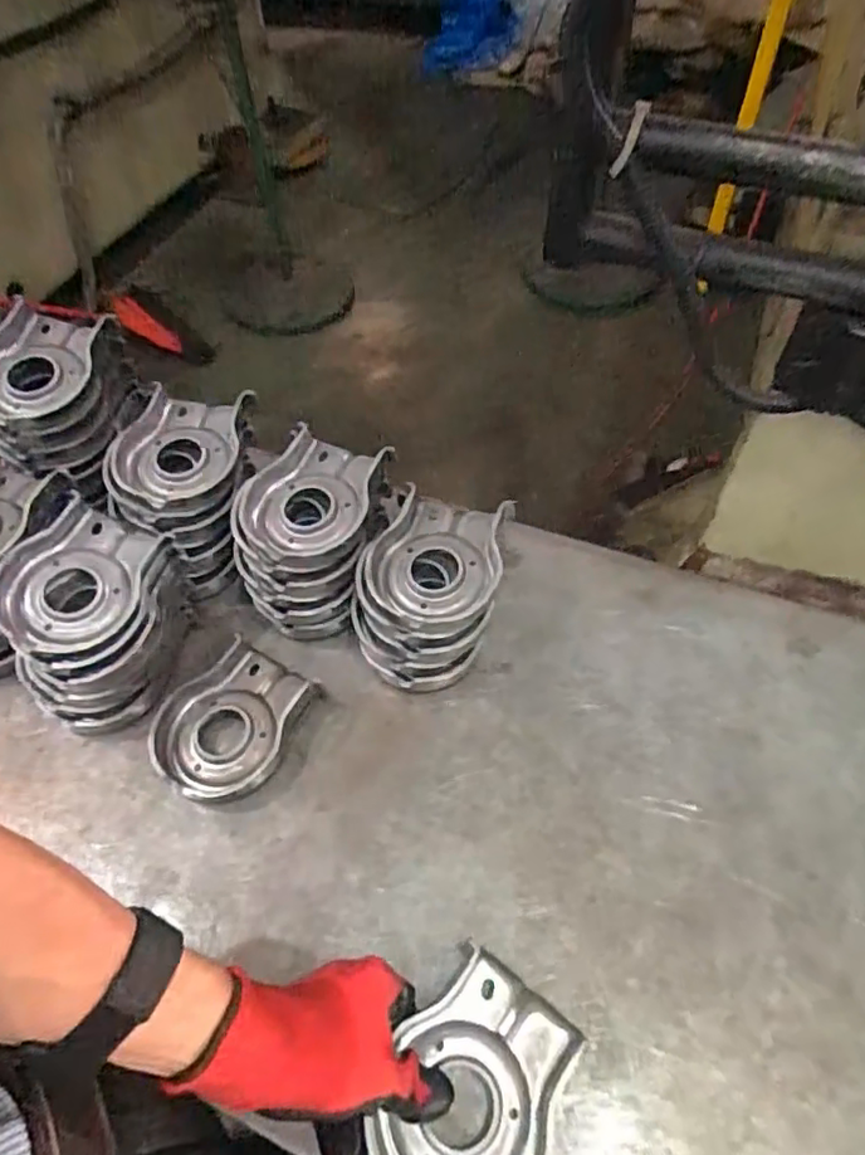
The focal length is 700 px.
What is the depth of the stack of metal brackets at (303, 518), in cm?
60.0
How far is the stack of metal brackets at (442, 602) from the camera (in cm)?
57.8
